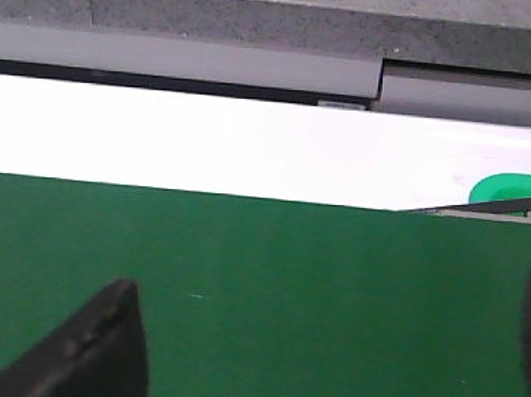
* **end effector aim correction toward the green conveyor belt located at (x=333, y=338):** left by 0.0 inches; down by 5.2 inches
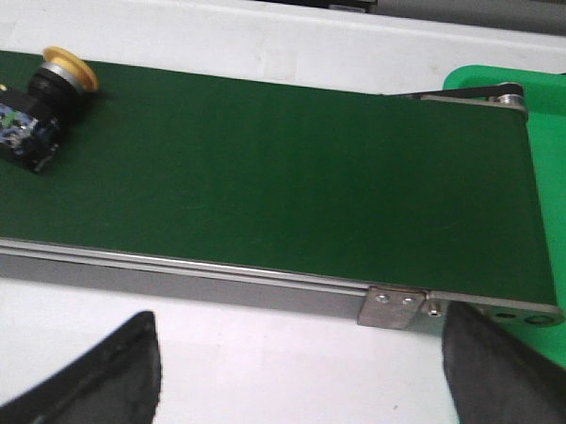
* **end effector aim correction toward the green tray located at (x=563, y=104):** right by 9.0 inches; up by 0.7 inches
